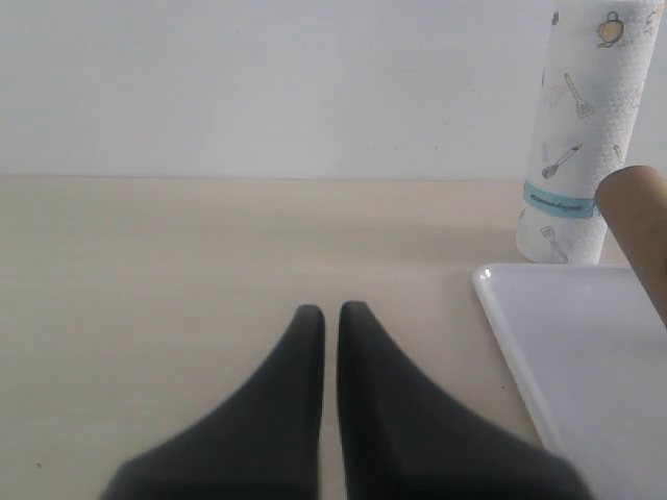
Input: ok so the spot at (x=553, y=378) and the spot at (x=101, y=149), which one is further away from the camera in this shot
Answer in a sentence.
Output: Of the spot at (x=553, y=378) and the spot at (x=101, y=149), the one farther from the camera is the spot at (x=101, y=149).
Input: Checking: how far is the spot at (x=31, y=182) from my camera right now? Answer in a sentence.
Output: The spot at (x=31, y=182) is at a depth of 0.693 m.
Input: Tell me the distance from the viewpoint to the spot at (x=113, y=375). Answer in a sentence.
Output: The spot at (x=113, y=375) has a depth from the camera of 0.380 m.
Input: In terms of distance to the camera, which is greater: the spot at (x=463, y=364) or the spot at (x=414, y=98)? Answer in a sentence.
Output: Seen from the camera, of the spot at (x=463, y=364) and the spot at (x=414, y=98) the further one is the spot at (x=414, y=98).
